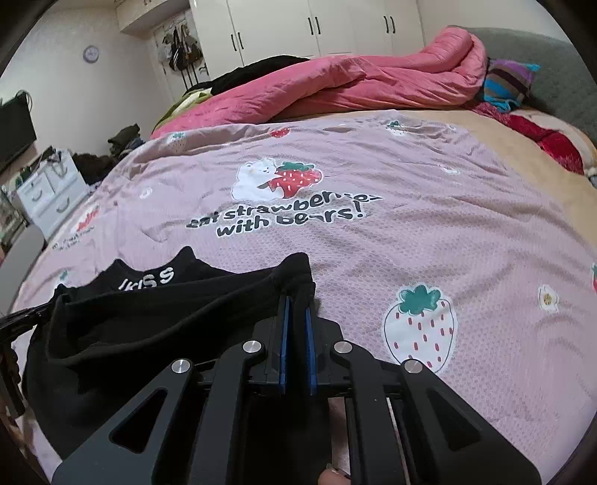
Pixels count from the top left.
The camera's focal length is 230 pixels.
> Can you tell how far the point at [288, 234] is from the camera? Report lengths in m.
0.241 meters
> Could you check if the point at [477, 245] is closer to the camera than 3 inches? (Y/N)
N
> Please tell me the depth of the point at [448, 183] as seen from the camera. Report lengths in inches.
9.8 inches
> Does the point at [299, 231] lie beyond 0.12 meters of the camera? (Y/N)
Y
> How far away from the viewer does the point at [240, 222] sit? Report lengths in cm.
27.8 centimeters
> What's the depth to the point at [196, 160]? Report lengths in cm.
46.9 centimeters
